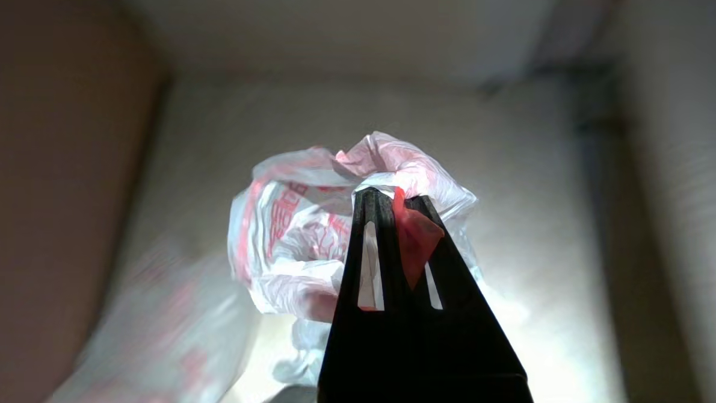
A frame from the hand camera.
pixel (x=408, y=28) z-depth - 867 millimeters.
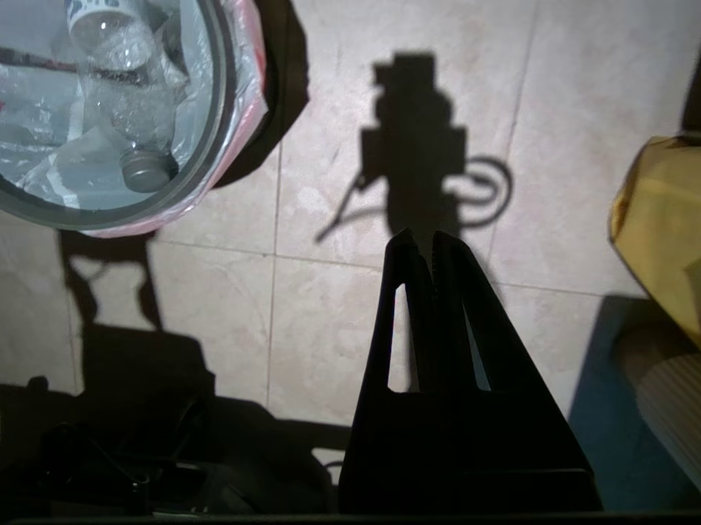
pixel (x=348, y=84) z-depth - 609 millimeters.
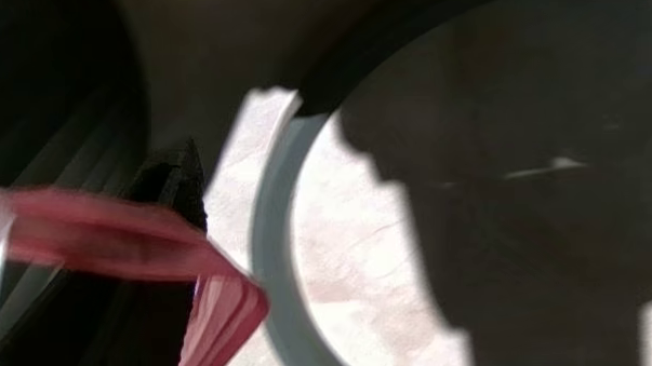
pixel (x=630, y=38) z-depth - 235 millimeters.
